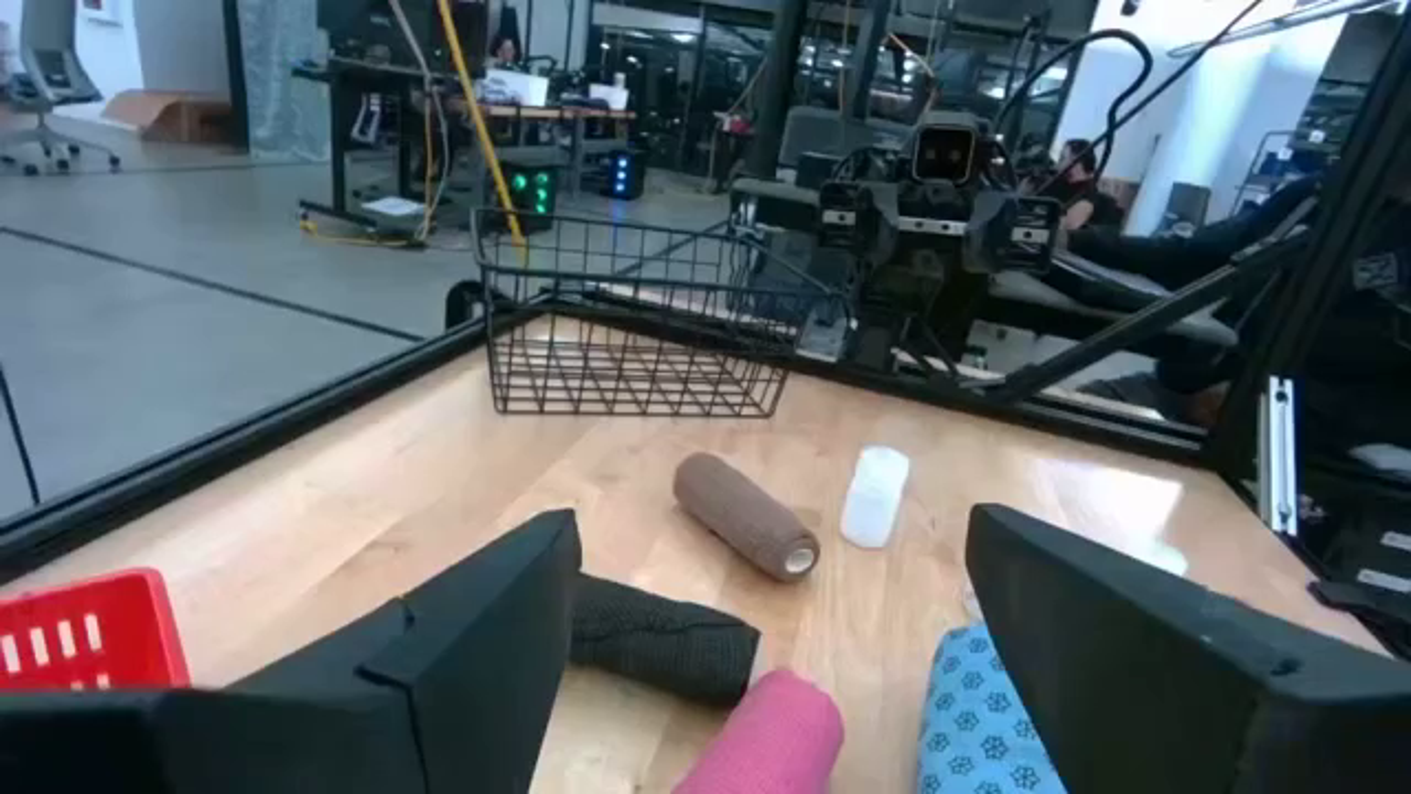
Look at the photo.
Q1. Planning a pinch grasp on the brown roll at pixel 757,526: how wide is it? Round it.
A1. 4 cm

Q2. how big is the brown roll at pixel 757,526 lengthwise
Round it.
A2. 11 cm

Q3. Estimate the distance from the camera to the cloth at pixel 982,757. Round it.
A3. 28 cm

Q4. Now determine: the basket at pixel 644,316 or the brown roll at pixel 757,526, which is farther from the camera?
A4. the basket

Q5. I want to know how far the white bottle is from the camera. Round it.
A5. 45 cm

